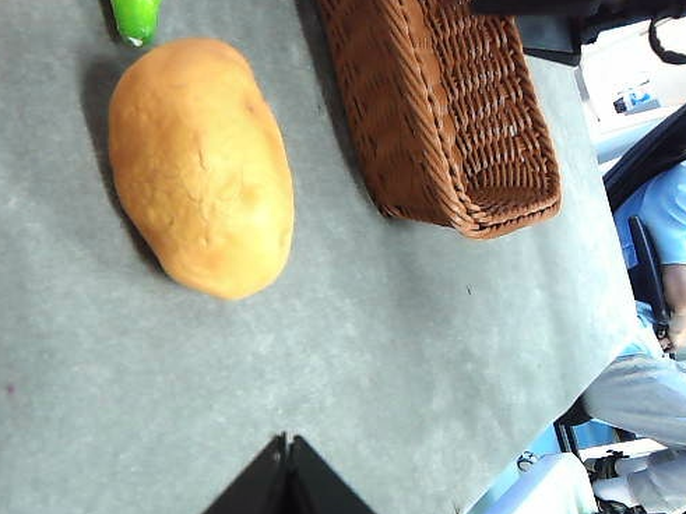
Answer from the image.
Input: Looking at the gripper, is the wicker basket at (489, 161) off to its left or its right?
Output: right
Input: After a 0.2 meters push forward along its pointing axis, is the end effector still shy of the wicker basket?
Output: yes
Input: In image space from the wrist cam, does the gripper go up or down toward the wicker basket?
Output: up
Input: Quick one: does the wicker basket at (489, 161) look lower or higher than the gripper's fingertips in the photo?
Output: higher
